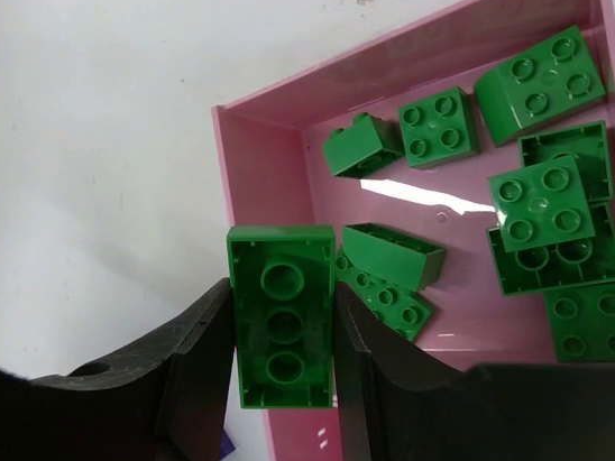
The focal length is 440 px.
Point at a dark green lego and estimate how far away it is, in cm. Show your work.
Position in the image: (544, 85)
Endpoints: (522, 53), (551, 121)
Span in the image = √((551 − 522)² + (121 − 53)²) = 74 px
Real span ≈ 3.2 cm
Distance from the camera = focal length × real span / span in the image = 440 × 3.2 / 74 = 19.0 cm
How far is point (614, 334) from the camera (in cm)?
17.5
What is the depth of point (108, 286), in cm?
41.2
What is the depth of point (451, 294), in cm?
23.2
